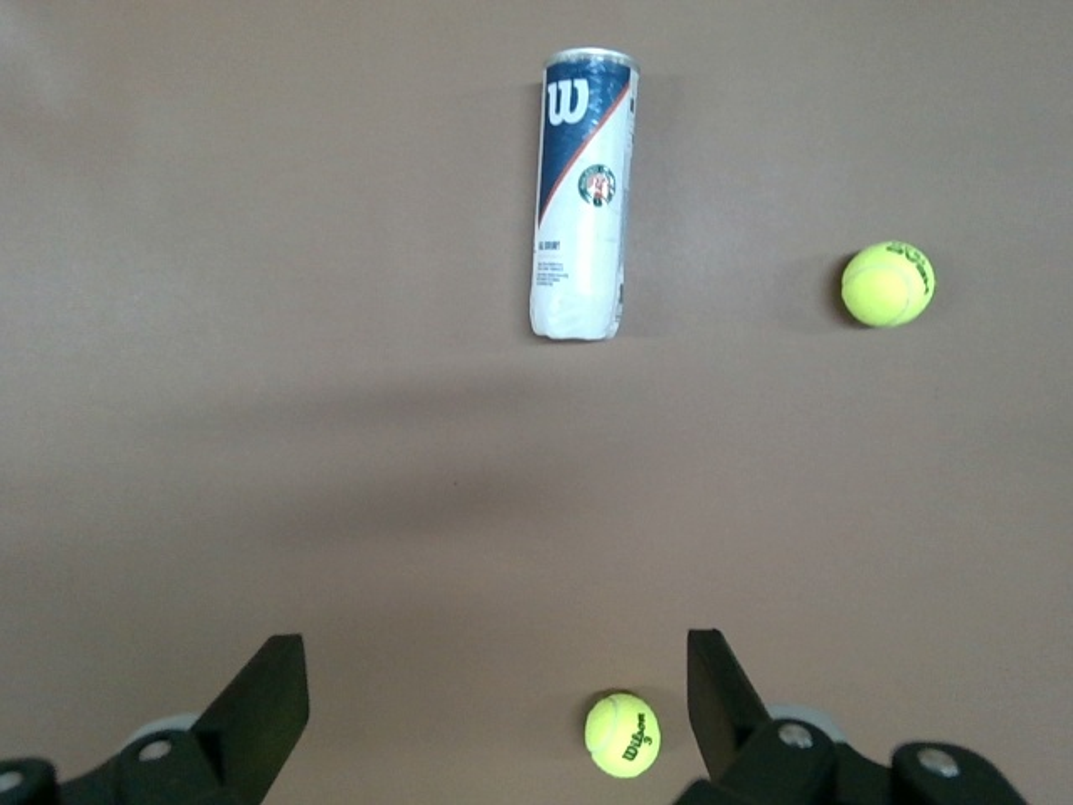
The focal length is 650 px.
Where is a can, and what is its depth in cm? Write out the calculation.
Pixel: (585, 192)
Opposite edges: (572, 337), (593, 48)
Size in the image = sqrt((593 - 572)**2 + (337 - 48)**2) = 290 px
True size ~ 21.5 cm
Depth = focal length * true size / size in the image = 650 * 21.5 / 290 = 48.2 cm
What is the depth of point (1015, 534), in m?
0.573
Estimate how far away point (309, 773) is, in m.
0.650
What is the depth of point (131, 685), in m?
0.642
